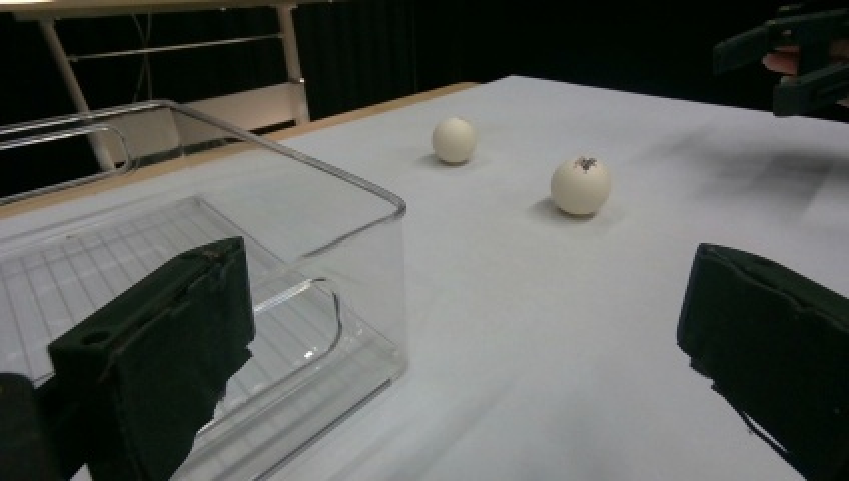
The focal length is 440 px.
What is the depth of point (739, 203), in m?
0.32
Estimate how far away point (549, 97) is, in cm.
59.4
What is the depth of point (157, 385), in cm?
6.2
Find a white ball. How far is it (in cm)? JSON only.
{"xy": [581, 175], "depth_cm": 28.7}
